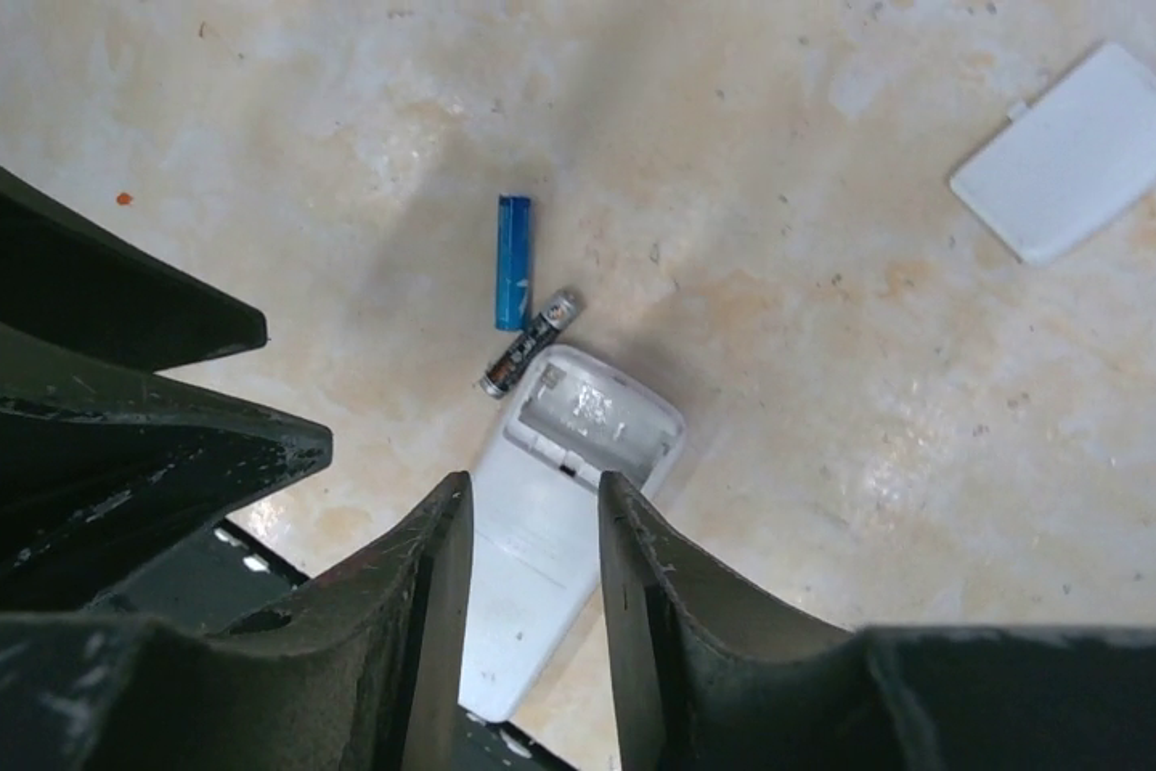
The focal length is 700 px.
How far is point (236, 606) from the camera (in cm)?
28.6
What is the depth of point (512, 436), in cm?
22.4
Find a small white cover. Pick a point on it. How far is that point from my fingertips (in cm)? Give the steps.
Where the fingertips would meet: pixel (535, 486), depth: about 14.9 cm
Small white cover: pixel (1071, 164), depth: about 18.0 cm
Forward = object depth - fingertip depth = 18.0 - 14.9 = 3.1 cm
Right of the fingertips: about 13.9 cm
Down from the fingertips: about -8.0 cm
Distance = sqrt(forward^2 + right^2 + down^2) = sqrt(3.1^2 + 13.9^2 + (-8.0)^2) = 16.3 cm
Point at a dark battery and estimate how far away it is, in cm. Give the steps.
Position in the image: (504, 373)
Edges: (486, 392), (574, 296)
Span in the image = sqrt((574 - 486)^2 + (392 - 296)^2) = 130 px
Physical span: about 4.3 cm
Distance from the camera = focal length * physical span / span in the image = 700 * 4.3 / 130 = 23.2 cm
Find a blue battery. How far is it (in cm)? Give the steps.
Position in the image: (512, 204)
Edges: (511, 330), (515, 197)
Span in the image = sqrt((515 - 511)^2 + (330 - 197)^2) = 133 px
Physical span: about 4.2 cm
Distance from the camera = focal length * physical span / span in the image = 700 * 4.2 / 133 = 22.1 cm
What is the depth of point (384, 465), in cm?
25.7
